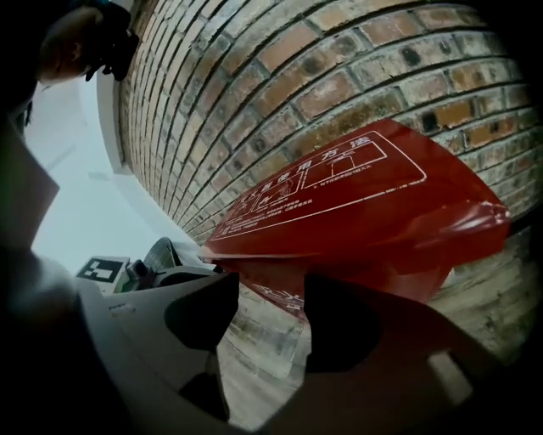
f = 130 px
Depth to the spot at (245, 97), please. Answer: 0.211 m.
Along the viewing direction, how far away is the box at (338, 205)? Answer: 0.082 m.
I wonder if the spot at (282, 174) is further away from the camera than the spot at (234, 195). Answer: Nope.
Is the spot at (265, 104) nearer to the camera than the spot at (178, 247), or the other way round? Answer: The spot at (265, 104).
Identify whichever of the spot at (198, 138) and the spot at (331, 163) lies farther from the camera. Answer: The spot at (198, 138).
